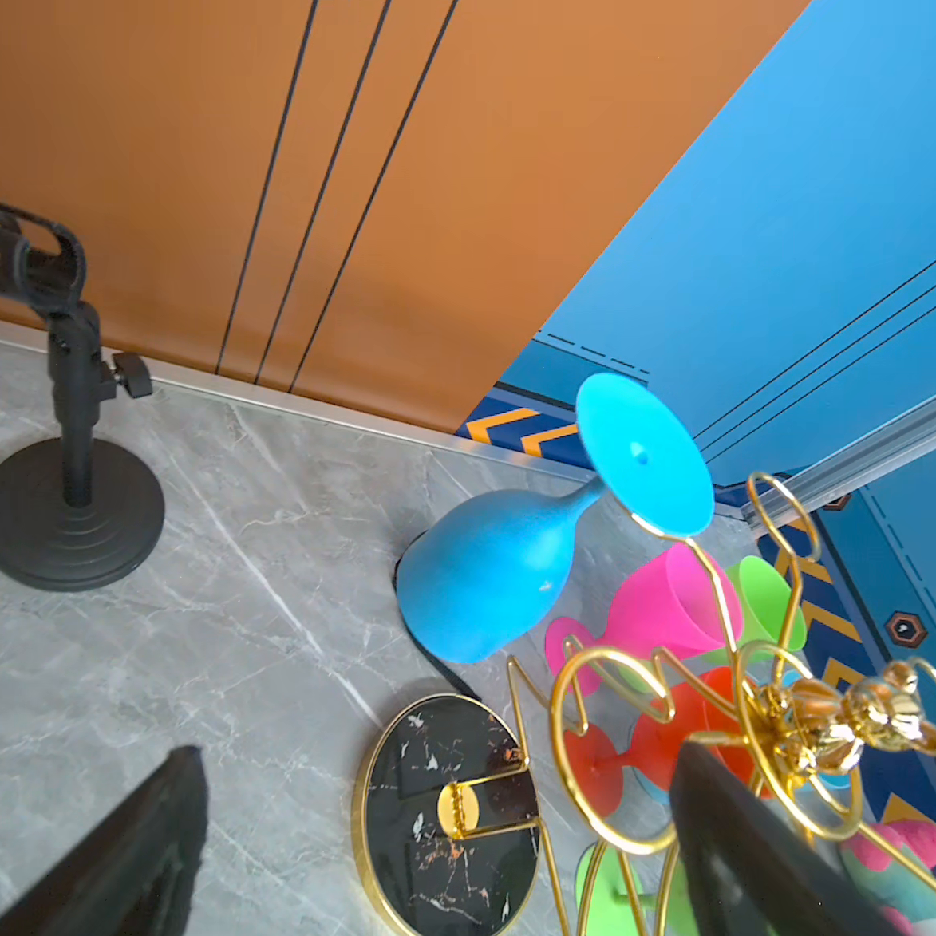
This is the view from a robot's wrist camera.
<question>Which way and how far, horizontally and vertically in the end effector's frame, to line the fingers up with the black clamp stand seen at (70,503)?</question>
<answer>left 25.5 centimetres; down 9.7 centimetres</answer>
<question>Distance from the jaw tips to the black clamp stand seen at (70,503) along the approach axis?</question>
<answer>25.5 centimetres</answer>
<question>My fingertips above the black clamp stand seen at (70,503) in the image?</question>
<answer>no</answer>
